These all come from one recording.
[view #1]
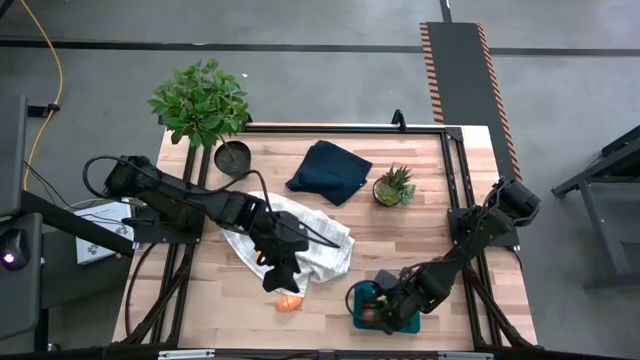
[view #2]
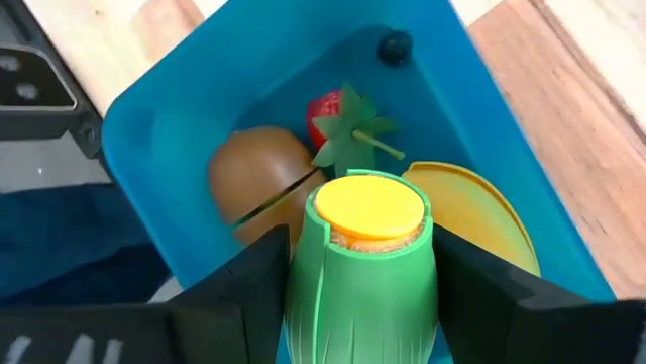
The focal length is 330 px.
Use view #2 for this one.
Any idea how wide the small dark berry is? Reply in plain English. Approximately 1.5 cm.
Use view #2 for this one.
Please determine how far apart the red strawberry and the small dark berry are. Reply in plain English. 4.4 cm
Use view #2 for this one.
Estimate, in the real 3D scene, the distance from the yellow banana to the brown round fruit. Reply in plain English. The distance is about 8.7 cm.
